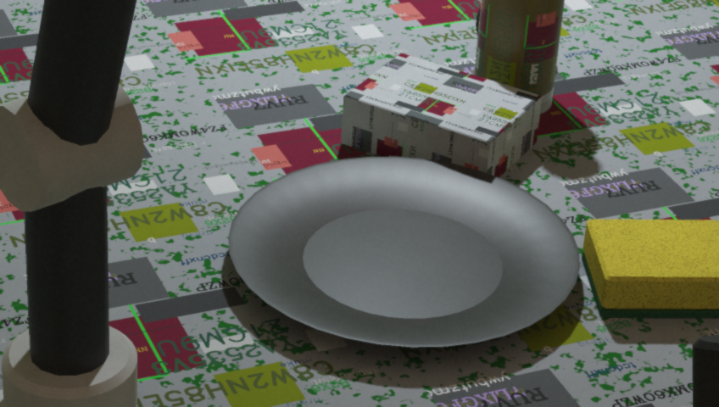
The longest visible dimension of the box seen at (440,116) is 0.13 metres.
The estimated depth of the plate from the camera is 1.16 metres.
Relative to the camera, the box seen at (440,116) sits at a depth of 1.25 metres.
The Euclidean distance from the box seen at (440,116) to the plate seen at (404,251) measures 0.12 metres.
